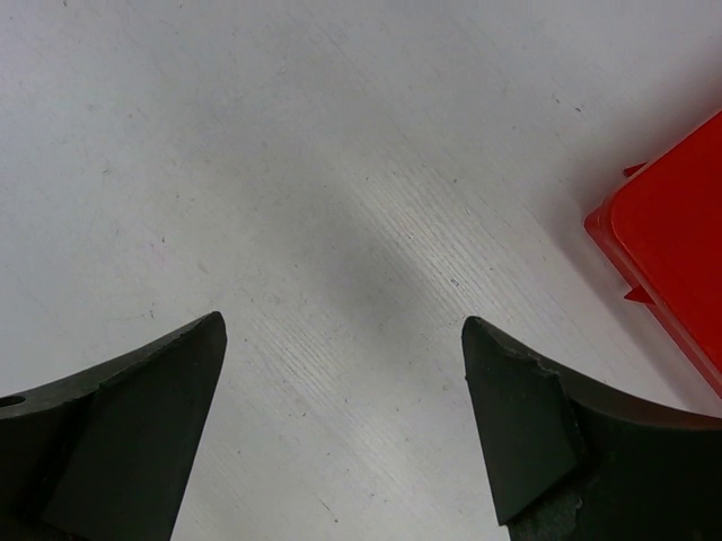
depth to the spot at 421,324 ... 31.9 cm
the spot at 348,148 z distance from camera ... 31.4 cm
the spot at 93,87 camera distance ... 32.4 cm
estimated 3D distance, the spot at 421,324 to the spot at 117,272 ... 23.1 cm
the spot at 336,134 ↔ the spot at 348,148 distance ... 1.3 cm
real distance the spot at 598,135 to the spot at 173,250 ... 31.5 cm
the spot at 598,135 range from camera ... 30.2 cm
